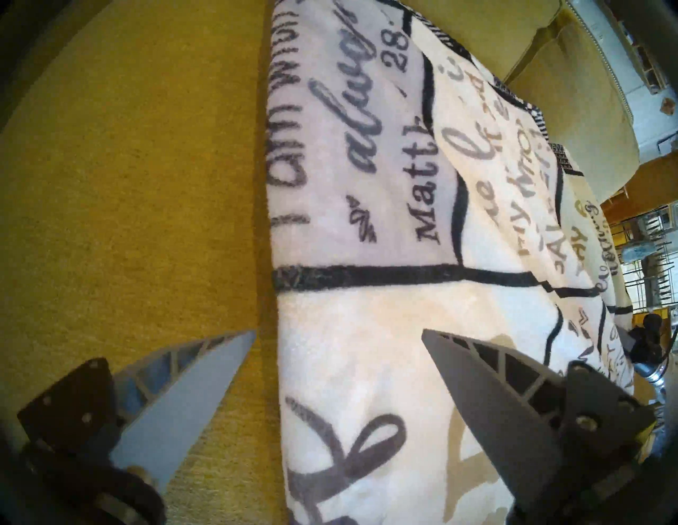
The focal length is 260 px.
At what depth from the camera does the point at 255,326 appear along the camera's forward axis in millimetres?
136

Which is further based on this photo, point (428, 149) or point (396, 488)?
point (428, 149)

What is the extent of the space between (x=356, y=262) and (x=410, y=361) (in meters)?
0.067

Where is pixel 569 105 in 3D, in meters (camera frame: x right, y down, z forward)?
(0.517, -0.353, 0.451)

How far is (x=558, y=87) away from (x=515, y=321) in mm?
586

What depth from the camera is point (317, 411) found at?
0.376 ft

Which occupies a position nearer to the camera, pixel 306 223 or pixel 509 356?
pixel 509 356

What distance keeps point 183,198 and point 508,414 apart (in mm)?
166

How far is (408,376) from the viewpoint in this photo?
144 millimetres

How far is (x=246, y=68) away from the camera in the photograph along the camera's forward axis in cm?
16.4

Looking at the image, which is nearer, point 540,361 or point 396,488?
point 396,488

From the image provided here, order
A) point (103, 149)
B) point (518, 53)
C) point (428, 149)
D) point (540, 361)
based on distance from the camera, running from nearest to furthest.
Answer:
point (103, 149) < point (428, 149) < point (540, 361) < point (518, 53)

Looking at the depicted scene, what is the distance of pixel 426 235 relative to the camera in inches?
6.73

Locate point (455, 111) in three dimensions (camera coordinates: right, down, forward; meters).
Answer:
(0.101, -0.132, 0.208)

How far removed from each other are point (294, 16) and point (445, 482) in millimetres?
329

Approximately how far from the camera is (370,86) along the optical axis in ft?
0.530

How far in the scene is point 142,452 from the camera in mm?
49

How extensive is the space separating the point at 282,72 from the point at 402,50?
11.9 centimetres

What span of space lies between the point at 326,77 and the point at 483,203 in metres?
0.159

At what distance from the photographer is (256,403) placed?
12.8cm

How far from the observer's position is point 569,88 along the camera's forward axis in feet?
1.389

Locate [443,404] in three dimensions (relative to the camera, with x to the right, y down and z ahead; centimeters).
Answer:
(6.6, 9.0, 15.3)

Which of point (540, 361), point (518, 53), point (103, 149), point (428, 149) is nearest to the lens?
point (103, 149)
